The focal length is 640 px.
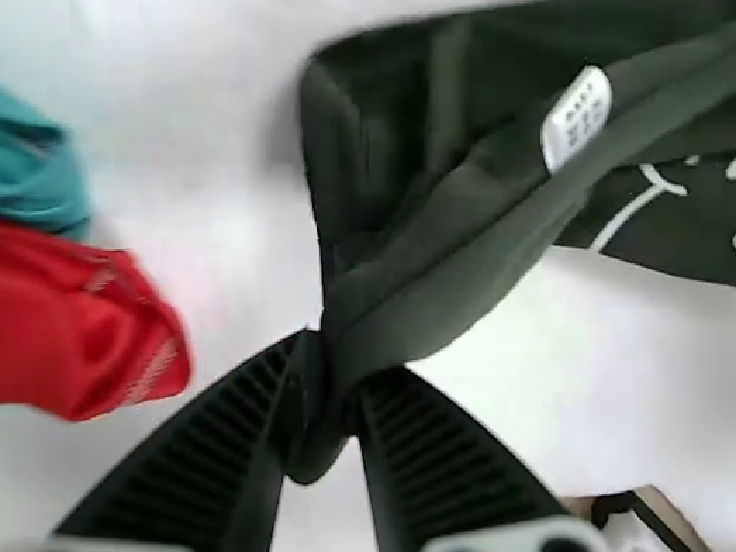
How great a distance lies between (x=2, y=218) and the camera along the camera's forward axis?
0.574ft

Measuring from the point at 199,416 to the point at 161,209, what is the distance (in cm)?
11.5

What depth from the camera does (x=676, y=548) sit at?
27.2 cm

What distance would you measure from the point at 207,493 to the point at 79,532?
0.016 m

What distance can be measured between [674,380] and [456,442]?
16.8 centimetres

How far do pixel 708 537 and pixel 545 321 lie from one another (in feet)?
0.430

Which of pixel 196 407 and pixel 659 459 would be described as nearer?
pixel 196 407

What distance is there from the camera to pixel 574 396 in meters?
0.239

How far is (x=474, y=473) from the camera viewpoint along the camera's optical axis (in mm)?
93

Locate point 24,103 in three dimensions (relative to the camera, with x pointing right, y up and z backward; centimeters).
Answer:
(-10.2, 5.1, -18.6)

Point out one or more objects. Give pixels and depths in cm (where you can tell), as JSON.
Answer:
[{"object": "small white label", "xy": [576, 118]}, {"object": "red shirt", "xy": [40, 333], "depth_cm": 18.2}]

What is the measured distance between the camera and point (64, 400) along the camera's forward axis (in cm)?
18.6

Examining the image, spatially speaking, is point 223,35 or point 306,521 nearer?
point 223,35

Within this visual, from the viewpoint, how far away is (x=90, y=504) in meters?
0.084

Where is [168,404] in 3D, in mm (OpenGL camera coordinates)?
(-73, -47, -234)

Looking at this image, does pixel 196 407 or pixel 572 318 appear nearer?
pixel 196 407

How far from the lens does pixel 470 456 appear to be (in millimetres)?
97

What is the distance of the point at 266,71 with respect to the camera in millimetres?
186
